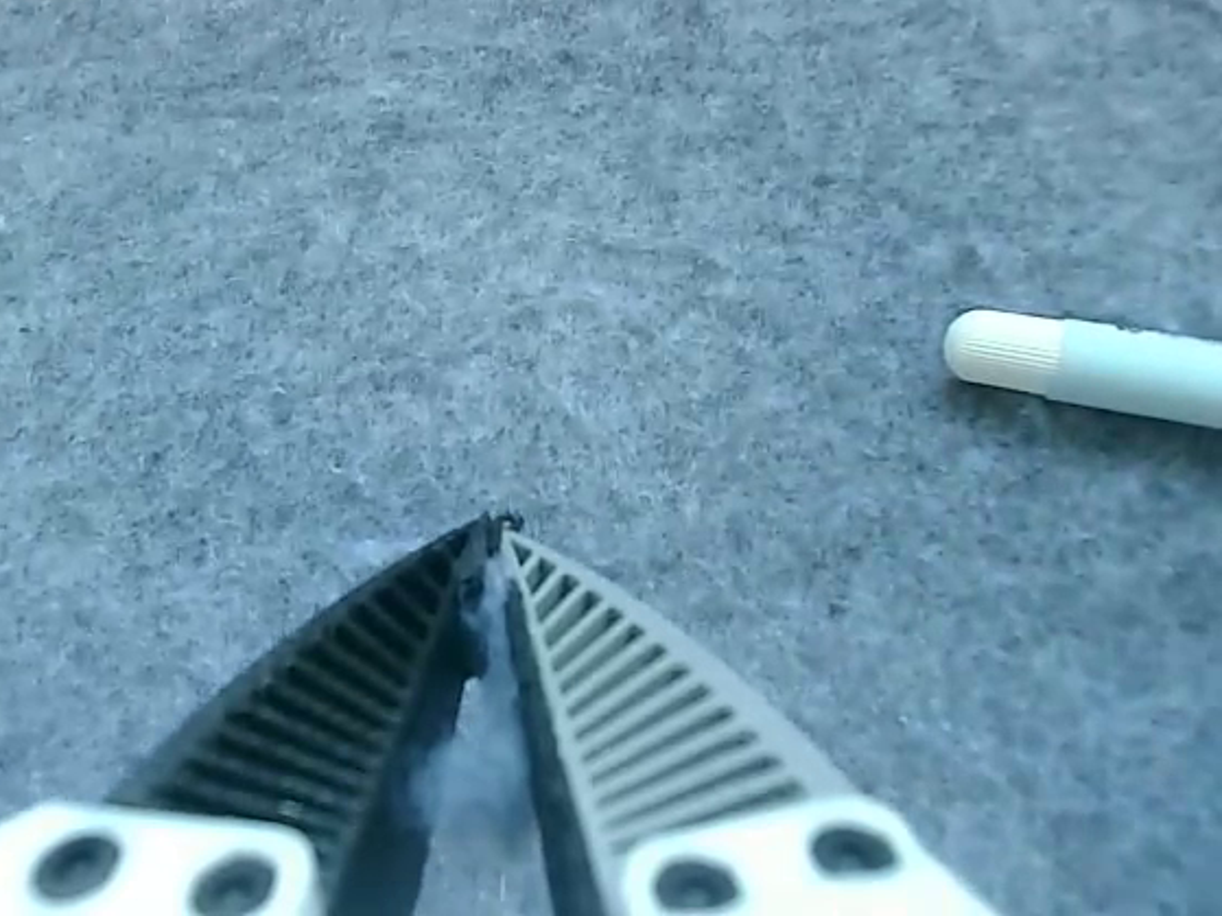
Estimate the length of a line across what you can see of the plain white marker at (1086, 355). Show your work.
Actual size: about 1.3 cm
Opposite edges: (1078, 406), (1092, 322)
Size in the image = sqrt((1092 - 1078)^2 + (406 - 322)^2) = 85 px
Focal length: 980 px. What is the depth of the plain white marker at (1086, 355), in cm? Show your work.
Distance = focal length * actual size / size in the image = 980 * 1.3 / 85 = 15.0 cm
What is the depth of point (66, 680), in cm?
17.2
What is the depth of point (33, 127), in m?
0.219
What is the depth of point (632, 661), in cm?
10.5
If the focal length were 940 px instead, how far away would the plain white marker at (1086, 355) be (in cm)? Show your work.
Distance = focal length * actual size / size in the image = 940 * 1.3 / 85 = 14.4 cm
